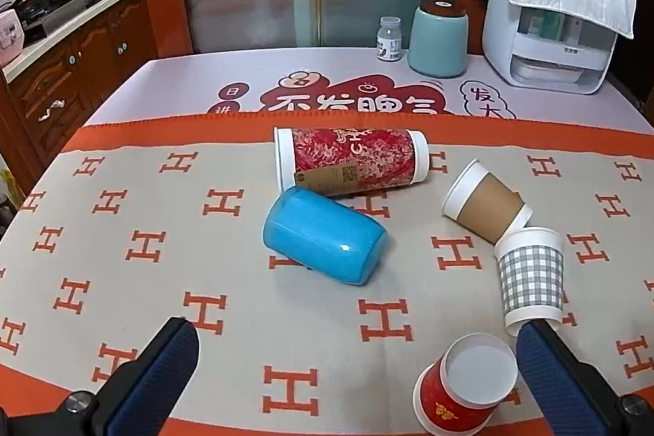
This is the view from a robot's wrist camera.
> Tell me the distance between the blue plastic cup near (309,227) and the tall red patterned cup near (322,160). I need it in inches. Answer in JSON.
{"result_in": 3.3}
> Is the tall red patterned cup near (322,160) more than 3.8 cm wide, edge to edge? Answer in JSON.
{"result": true}
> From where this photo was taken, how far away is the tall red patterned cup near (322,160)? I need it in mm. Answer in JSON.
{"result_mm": 396}
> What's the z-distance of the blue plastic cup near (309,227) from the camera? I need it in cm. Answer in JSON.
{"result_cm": 34.7}
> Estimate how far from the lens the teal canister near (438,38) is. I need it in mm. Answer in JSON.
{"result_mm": 625}
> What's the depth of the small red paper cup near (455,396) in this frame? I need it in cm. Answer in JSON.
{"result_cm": 22.4}
